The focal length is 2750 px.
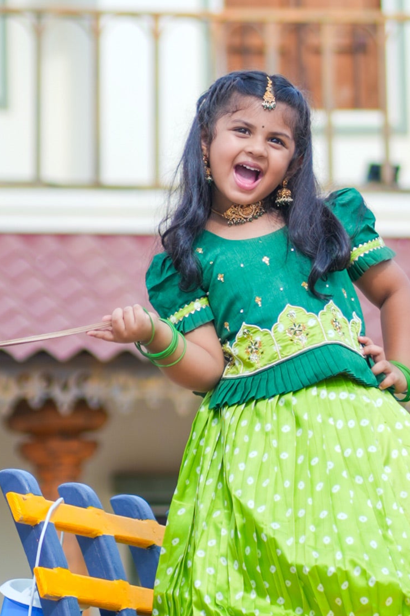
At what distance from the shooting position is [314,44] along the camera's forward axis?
17.7 m

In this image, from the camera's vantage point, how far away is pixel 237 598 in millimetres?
4959

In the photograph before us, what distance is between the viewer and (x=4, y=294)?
13009 mm

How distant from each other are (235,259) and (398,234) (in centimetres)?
921

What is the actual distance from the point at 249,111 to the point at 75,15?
9.30 metres

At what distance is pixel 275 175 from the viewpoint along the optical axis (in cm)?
558

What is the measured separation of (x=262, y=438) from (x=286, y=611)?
0.47 metres

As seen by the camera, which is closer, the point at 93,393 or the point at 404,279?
the point at 404,279

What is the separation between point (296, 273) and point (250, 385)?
27 centimetres

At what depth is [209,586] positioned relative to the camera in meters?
5.02

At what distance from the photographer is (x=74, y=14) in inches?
580

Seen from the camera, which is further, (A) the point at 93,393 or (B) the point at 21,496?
(A) the point at 93,393

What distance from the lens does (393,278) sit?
228 inches

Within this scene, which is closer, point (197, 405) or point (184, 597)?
point (184, 597)

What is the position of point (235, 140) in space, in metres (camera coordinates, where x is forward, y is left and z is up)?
(5.51, -0.06, 0.34)

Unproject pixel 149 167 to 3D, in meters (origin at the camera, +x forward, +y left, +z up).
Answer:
(16.75, 0.34, 0.85)

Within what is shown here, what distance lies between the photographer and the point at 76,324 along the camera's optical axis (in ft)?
41.2

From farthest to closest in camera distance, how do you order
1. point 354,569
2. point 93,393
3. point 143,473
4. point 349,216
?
1. point 143,473
2. point 93,393
3. point 349,216
4. point 354,569

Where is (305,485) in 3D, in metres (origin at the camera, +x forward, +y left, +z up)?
(5.09, -0.19, -0.33)

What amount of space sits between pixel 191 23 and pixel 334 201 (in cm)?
1162

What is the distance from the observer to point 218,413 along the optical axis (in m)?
5.54

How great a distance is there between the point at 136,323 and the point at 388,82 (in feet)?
41.4

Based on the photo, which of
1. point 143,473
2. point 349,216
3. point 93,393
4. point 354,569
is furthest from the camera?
point 143,473
